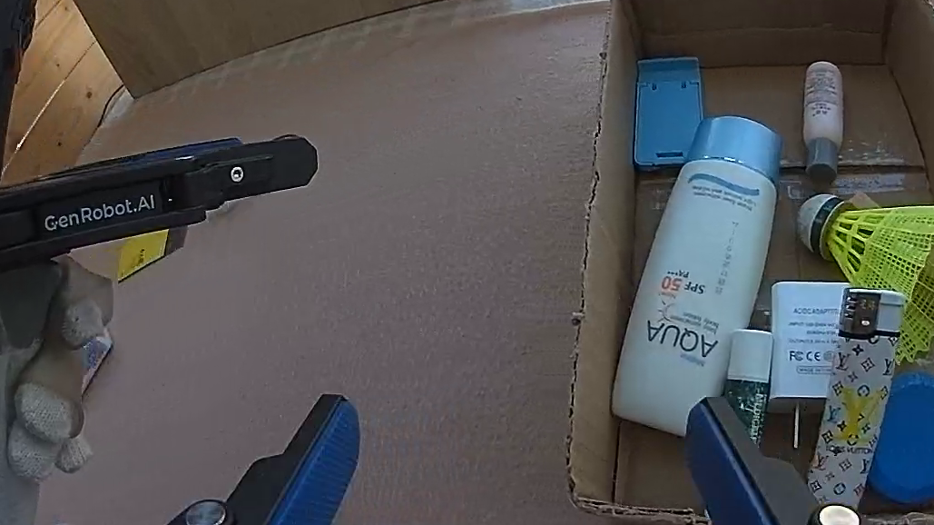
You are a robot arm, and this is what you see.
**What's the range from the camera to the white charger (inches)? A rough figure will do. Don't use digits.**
Seven inches

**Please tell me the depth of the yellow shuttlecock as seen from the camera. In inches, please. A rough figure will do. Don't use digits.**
Seven inches

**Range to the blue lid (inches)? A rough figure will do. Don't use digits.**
Six inches

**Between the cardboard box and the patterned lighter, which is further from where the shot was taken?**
The cardboard box

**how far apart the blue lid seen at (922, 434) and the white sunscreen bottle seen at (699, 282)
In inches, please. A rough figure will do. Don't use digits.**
Four inches

